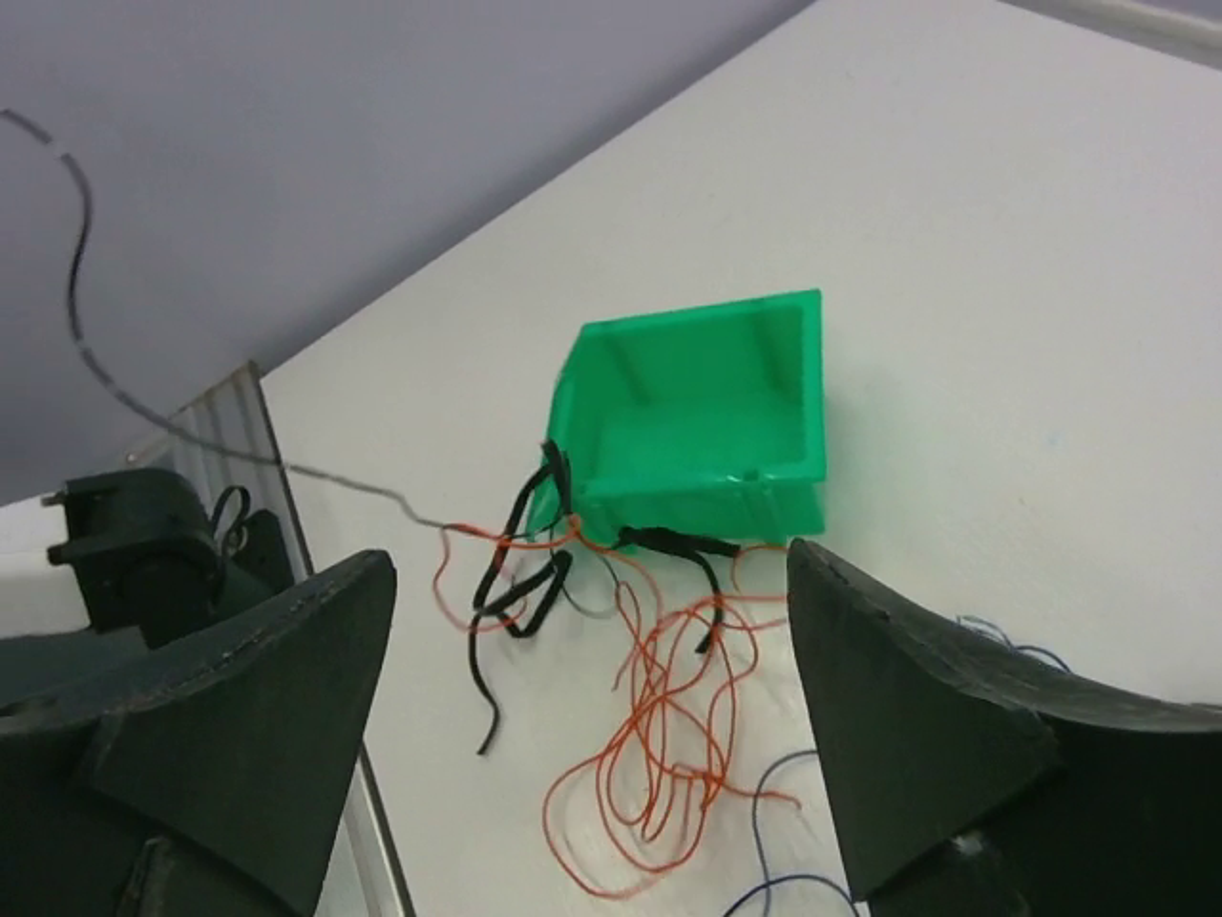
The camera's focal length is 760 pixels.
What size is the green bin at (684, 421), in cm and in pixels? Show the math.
Physical size ≈ 12.7 cm
Opposite edges: (682, 310), (690, 532)
Apparent size = √((690 − 682)² + (532 − 310)²) = 222 px
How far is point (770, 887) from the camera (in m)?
0.332
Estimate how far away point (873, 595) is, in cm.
11.0
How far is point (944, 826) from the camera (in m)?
0.079
